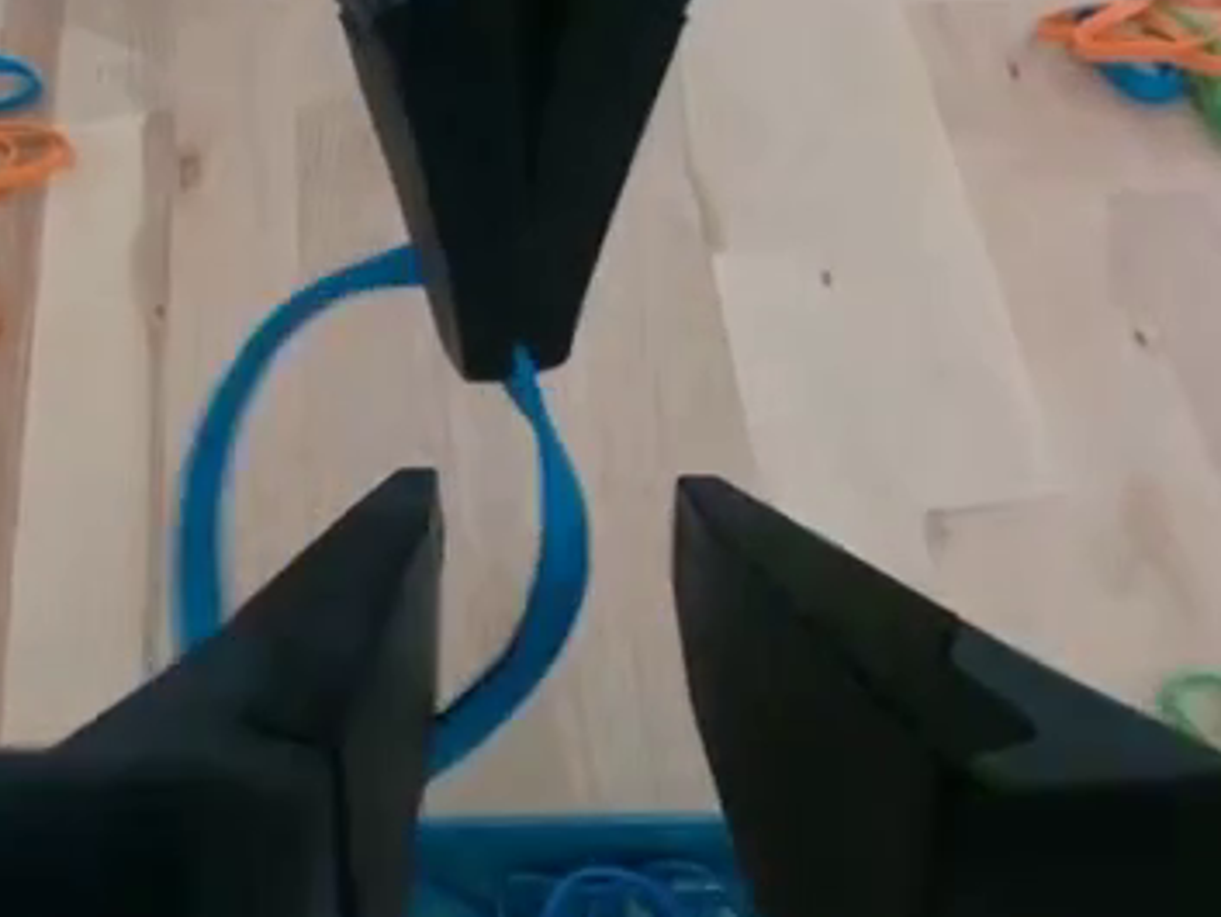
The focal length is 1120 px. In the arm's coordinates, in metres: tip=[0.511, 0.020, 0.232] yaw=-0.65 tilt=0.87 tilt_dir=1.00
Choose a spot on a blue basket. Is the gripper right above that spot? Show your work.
Blue basket: at (492, 859)
Where the gripper would land: (578, 797)
Error right in the picture ≈ -0.022 m
Error up in the picture ≈ -0.018 m
Picture right, in the arm's axes = (cos(yaw), sin(yaw)) = (cos(-0.65), sin(-0.65)) = (0.796, -0.605)
Picture up, in the arm's axes = (-sin(yaw), cos(yaw)) = (0.605, 0.796)
Move = error right × picture right + error up × picture up = -0.022 × (0.796, -0.605) + (-0.018) × (0.605, 0.796) = (-0.028, -0.001) m
Target = tip + move = (0.511, 0.020) + (-0.028, -0.001) = (0.483, 0.019) m
Distance to move = √((-0.028)² + (-0.001)²) = 0.028 m
Lined up (within 0.02 m)? 0.028 ≥ 0.02, so no
